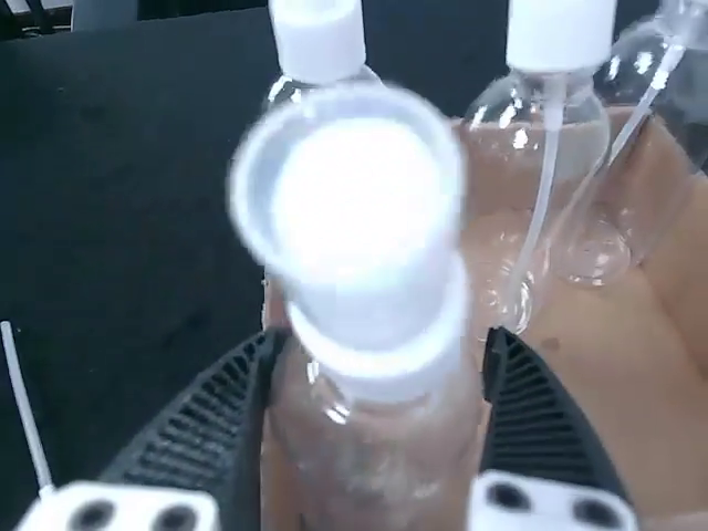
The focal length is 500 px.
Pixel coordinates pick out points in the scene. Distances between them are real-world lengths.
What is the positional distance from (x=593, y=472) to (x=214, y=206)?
0.661 feet

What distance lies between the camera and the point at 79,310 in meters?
0.21

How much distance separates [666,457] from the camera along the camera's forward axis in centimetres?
16.4

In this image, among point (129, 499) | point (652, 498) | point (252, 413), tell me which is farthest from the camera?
point (652, 498)

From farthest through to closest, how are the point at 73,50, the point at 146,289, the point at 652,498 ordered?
the point at 73,50 → the point at 146,289 → the point at 652,498

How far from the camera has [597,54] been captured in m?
0.11

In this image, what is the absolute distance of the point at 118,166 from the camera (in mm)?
268

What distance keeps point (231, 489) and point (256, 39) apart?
1.022 ft

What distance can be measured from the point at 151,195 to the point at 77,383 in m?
0.10

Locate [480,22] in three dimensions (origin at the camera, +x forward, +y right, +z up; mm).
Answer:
(319, 84, 150)

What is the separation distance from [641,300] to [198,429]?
0.18 meters

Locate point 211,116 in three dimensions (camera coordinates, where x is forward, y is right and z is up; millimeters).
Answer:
(287, -77, 82)

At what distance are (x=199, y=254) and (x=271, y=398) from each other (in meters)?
0.13

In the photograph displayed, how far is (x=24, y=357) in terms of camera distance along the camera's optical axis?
0.20 meters

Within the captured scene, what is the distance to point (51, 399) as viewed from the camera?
0.19 metres

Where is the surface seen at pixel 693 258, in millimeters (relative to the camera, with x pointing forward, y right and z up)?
(184, 126, 1)

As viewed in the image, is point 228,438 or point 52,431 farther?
point 52,431

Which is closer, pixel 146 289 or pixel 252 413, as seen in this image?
pixel 252 413

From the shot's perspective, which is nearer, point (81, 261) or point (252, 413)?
point (252, 413)

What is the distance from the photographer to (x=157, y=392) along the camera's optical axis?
19.0 cm

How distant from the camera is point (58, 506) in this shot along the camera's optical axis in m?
0.07

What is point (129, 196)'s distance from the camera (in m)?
0.25

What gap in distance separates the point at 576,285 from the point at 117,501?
0.18 m
